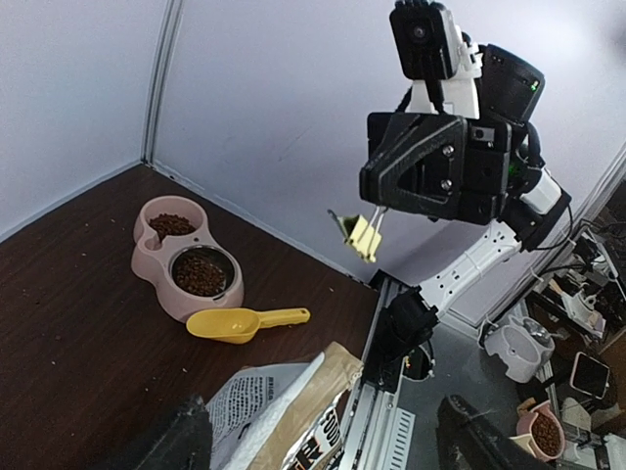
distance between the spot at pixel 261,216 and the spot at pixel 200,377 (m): 0.46
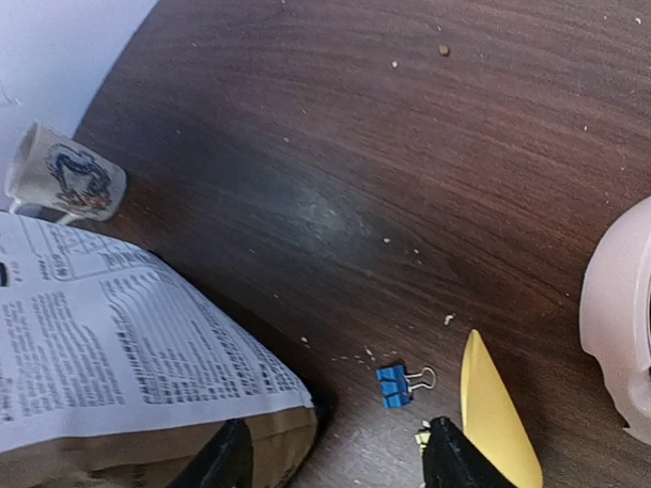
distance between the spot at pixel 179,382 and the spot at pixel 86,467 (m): 0.06
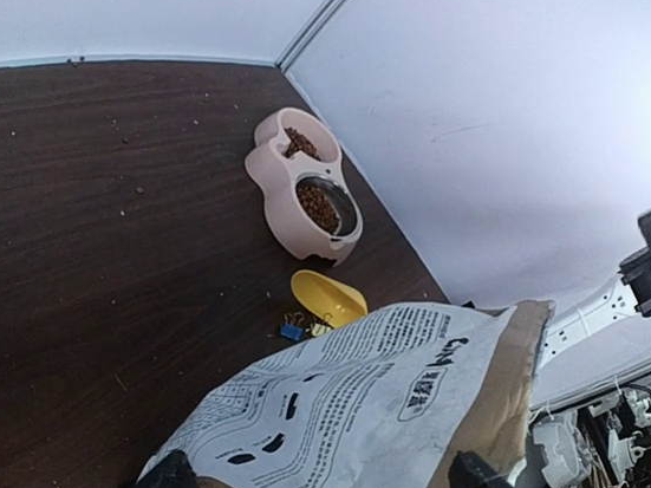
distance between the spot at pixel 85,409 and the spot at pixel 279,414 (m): 0.20
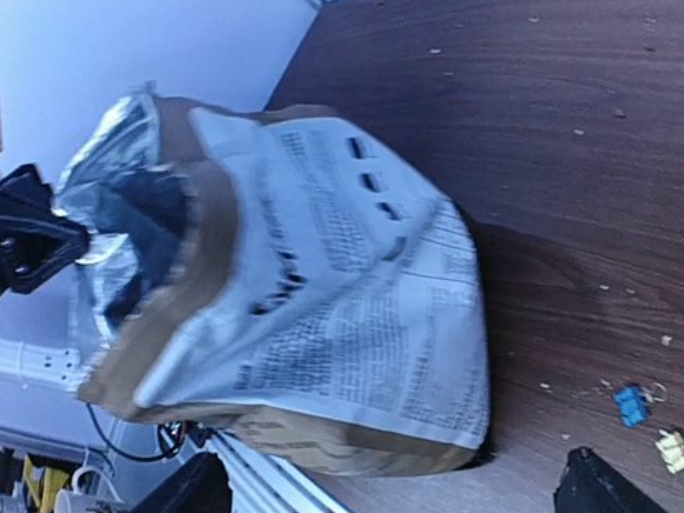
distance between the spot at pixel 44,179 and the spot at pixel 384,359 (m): 0.66
